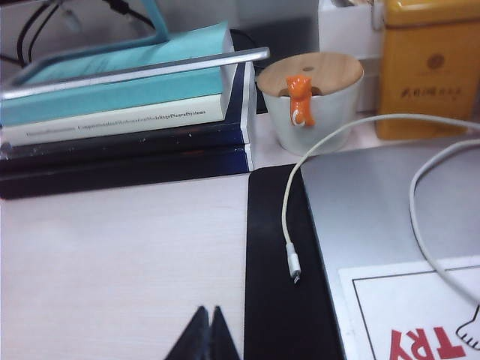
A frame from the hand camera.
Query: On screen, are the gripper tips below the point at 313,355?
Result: No.
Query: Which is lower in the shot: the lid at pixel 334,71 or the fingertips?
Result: In the shot, the fingertips appear lower than the lid at pixel 334,71.
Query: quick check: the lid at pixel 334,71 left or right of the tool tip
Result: From what I can see, right.
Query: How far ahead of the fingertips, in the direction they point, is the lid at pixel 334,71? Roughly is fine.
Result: The lid at pixel 334,71 is 11 inches ahead.
